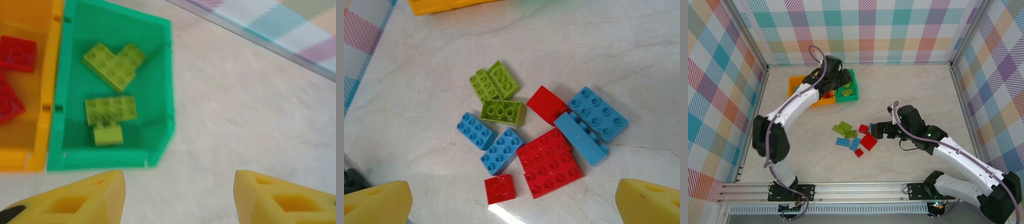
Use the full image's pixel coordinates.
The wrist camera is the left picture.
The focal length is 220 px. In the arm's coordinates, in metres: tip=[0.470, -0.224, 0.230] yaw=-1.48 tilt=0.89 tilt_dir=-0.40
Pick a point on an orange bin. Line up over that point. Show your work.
Orange bin: pixel (40, 130)
Going straight down, the gripper lands at: (90, 172)
Gap right in the picture ≈ -0.057 m
Gap up in the picture ≈ 0.036 m
Picture right, in the arm's axes = (cos(yaw), sin(yaw)) = (cos(-1.48), sin(-1.48)) = (0.091, -0.996)
Picture up, in the arm's axes = (-sin(yaw), cos(yaw)) = (0.996, 0.091)
Move = gap right · picture right + gap up · picture up = -0.057 · (0.091, -0.996) + 0.036 · (0.996, 0.091) = (0.031, 0.060) m
Goal = tip + move = (0.470, -0.224) + (0.031, 0.060) = (0.501, -0.164) m
Length of the move = √(0.031² + 0.060²) = 0.068 m
Lined up to begin with (within 0.02 m)? 0.068 ≥ 0.02, so no
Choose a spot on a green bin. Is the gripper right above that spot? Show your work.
Green bin: pixel (113, 158)
Going straight down, the gripper lands at: (90, 172)
Gap right in the picture ≈ 0.015 m
Gap up in the picture ≈ 0.016 m
Picture right, in the arm's axes = (cos(yaw), sin(yaw)) = (cos(-1.48), sin(-1.48)) = (0.091, -0.996)
Picture up, in the arm's axes = (-sin(yaw), cos(yaw)) = (0.996, 0.091)
Move = gap right · picture right + gap up · picture up = 0.015 · (0.091, -0.996) + 0.016 · (0.996, 0.091) = (0.017, -0.013) m
Goal = tip + move = (0.470, -0.224) + (0.017, -0.013) = (0.487, -0.237) m
Length of the move = √(0.017² + (-0.013)²) = 0.021 m
Lined up (within 0.02 m)? 0.021 ≥ 0.02, so no
